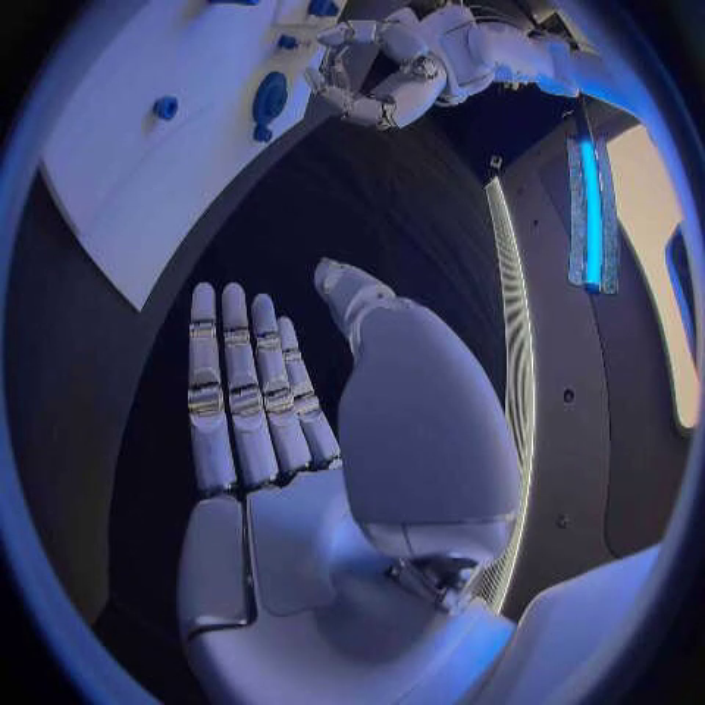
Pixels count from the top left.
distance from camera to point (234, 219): 26.7 cm
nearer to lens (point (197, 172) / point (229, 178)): Point (197, 172)
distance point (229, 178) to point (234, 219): 7.3 cm
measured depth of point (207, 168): 14.9 cm
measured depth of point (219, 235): 25.1 cm
